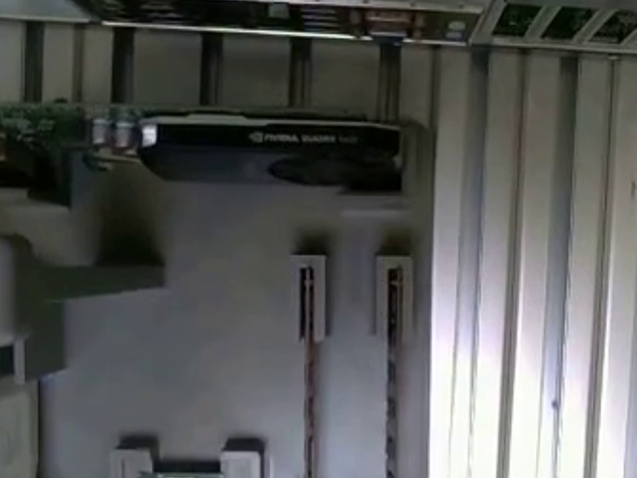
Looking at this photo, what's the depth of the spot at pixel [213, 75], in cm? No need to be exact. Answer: Looks like 34 cm.
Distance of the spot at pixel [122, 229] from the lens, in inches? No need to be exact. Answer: I'd say 13 in.
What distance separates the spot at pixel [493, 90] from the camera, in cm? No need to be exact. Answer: 33 cm.
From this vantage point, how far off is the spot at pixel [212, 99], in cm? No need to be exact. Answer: It's about 34 cm away.
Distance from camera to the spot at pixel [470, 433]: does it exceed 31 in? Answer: nope
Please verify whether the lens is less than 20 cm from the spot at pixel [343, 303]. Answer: nope
